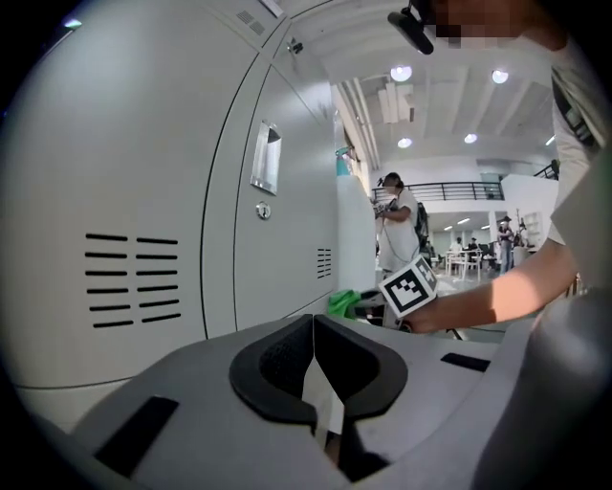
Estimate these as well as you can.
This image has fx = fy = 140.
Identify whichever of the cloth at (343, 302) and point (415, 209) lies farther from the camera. Point (415, 209) is more distant.
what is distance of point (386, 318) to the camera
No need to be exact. The camera is 22cm from point (386, 318).
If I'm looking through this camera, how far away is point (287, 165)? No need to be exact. About 21cm.
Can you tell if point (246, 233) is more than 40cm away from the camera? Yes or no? No
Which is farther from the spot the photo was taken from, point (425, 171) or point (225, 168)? Point (425, 171) is further away.
